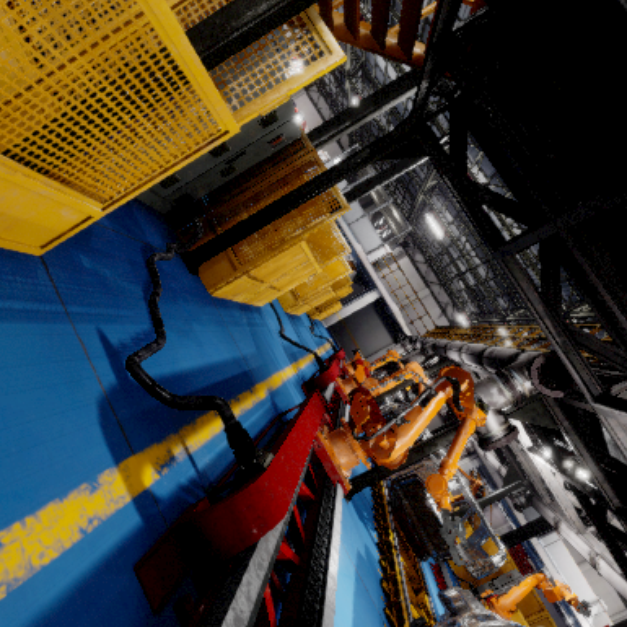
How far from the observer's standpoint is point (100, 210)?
3008 mm

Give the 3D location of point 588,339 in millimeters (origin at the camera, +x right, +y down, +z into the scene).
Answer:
(3149, 263, 6512)

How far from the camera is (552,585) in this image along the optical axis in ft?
40.4

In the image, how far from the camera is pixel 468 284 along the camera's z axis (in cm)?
3470

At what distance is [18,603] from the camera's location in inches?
71.2

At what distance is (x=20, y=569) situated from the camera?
188 cm

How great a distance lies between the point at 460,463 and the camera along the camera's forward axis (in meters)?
30.4

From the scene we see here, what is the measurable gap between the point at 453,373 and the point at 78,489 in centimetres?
512

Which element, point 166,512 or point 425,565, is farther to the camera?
point 425,565

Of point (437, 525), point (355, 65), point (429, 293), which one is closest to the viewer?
point (437, 525)

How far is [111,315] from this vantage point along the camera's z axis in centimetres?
372

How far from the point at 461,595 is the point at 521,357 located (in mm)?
3336

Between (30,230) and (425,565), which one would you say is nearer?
(30,230)

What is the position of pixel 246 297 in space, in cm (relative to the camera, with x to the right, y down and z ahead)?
(-120, -31, 904)

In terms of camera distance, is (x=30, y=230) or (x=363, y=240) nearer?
(x=30, y=230)

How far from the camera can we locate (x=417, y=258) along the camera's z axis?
42570 millimetres

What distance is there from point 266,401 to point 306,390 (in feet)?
13.3

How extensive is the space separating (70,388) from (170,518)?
0.99 metres

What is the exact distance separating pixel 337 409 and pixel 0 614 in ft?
36.1

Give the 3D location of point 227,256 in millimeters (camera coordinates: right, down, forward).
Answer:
(-1215, -810, 7094)

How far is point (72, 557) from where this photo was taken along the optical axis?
2167mm

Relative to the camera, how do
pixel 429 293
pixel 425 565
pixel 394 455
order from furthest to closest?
pixel 429 293 → pixel 425 565 → pixel 394 455

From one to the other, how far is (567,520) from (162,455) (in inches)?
489
